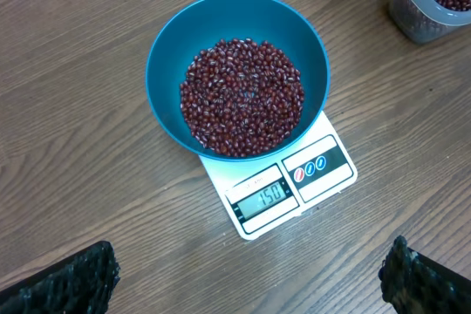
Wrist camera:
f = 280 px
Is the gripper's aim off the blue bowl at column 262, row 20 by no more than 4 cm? No.
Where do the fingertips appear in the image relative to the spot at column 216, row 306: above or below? Above.
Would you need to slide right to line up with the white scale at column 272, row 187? Yes.
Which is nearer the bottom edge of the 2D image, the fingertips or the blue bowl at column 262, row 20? The fingertips.
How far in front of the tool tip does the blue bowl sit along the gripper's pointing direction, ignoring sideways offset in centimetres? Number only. 26.1
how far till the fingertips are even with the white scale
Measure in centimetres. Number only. 20.3
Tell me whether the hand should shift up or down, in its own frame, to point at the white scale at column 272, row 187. down
